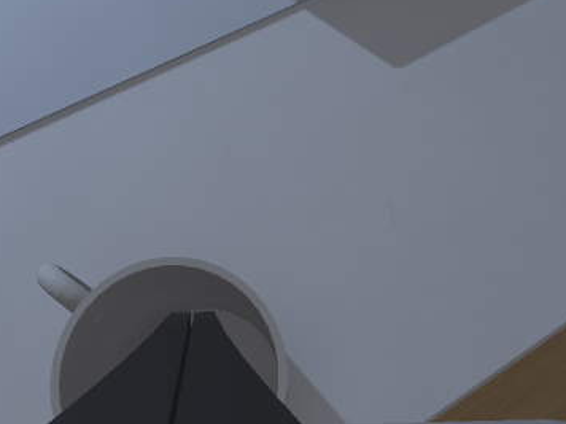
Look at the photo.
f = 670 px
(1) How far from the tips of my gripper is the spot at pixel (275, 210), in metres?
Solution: 0.22
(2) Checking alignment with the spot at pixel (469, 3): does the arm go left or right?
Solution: right
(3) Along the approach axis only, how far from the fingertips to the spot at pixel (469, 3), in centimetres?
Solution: 27
